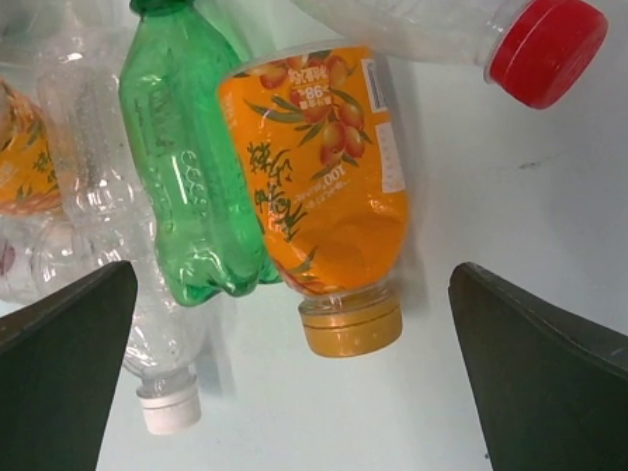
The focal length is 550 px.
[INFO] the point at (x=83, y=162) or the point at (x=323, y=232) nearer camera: The point at (x=323, y=232).
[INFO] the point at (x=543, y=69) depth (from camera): 15.0 centimeters.
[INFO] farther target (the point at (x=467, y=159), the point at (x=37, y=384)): The point at (x=467, y=159).
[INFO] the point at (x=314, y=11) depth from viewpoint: 18.7 centimeters.
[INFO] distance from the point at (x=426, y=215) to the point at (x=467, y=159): 2.9 centimeters.
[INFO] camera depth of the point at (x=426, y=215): 22.6 centimeters.
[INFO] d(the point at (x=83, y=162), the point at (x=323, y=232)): 14.2 centimeters.
